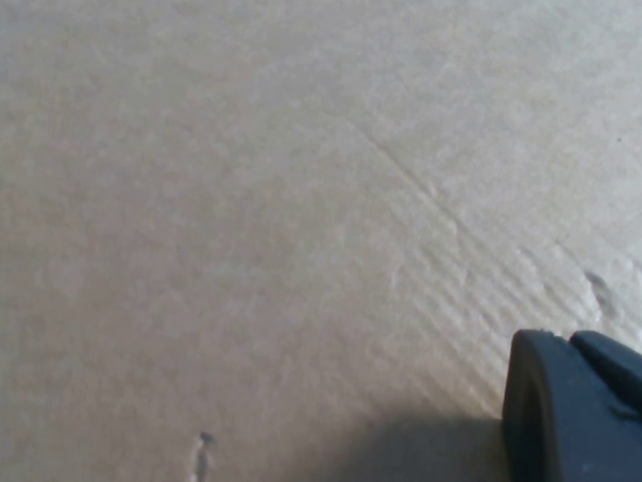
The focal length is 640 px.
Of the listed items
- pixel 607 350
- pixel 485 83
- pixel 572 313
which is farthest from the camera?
pixel 485 83

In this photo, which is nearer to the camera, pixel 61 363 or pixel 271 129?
pixel 61 363

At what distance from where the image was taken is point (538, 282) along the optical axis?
0.139 m

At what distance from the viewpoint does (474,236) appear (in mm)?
144

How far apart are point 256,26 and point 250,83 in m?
0.022

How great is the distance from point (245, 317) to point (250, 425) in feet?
0.069

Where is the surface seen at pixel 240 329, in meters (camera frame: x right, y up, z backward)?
(-0.015, -0.017, -0.124)

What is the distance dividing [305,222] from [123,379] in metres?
0.049

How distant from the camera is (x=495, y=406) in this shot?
0.400 ft

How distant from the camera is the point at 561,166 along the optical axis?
0.525 ft

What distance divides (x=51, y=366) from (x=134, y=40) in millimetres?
87

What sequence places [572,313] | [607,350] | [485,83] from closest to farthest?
[607,350], [572,313], [485,83]

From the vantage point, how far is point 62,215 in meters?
0.133

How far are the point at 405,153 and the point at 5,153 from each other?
8.9 centimetres

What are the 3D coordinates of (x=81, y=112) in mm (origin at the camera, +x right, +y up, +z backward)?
(-55, 29, -149)

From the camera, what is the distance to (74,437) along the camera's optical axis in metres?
0.109

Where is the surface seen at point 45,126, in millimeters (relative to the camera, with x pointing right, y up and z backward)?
(-61, 26, -145)

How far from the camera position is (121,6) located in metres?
0.171

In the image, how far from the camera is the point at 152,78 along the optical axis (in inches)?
6.20

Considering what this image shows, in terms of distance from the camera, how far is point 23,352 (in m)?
0.116

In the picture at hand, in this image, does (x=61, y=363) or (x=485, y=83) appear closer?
(x=61, y=363)

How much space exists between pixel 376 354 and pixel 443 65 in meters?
0.089

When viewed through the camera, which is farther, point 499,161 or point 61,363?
point 499,161
